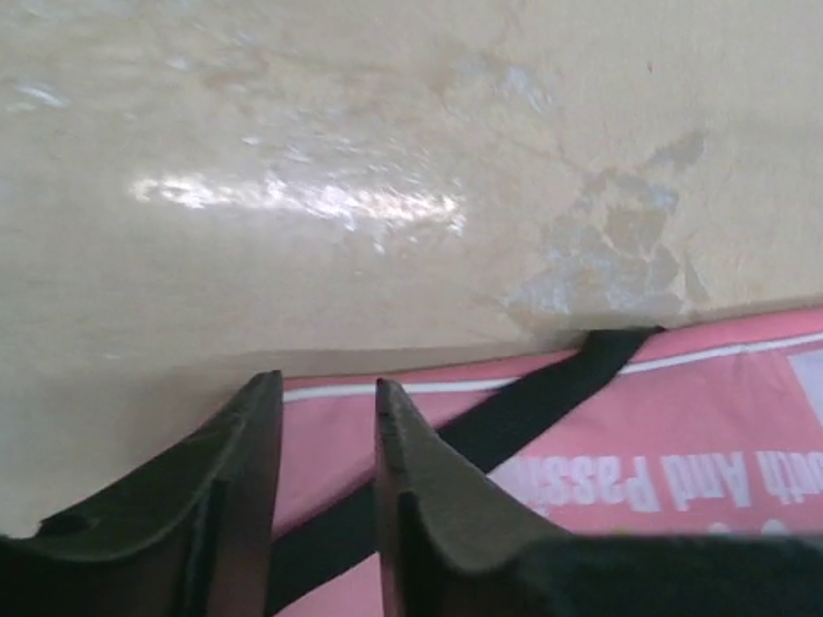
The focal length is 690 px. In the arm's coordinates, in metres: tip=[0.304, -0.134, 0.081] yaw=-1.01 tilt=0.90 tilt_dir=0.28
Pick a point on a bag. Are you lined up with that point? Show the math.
Bag: pixel (707, 448)
Going straight down, the gripper lands at: (259, 358)
Offset right in the image ~ 0.154 m
Offset up in the image ~ -0.034 m
Image right, in the arm's axes = (cos(yaw), sin(yaw)) = (cos(-1.01), sin(-1.01)) = (0.532, -0.847)
Image up, in the arm's axes = (-sin(yaw), cos(yaw)) = (0.847, 0.532)
Move = offset right * image right + offset up * image up = 0.154 * (0.532, -0.847) + (-0.034) * (0.847, 0.532) = (0.053, -0.149) m
Goal = tip + move = (0.304, -0.134) + (0.053, -0.149) = (0.357, -0.283) m
Distance to move = sqrt(0.053**2 + (-0.149)**2) = 0.158 m
Lined up (within 0.02 m)? 0.158 >= 0.02, so no
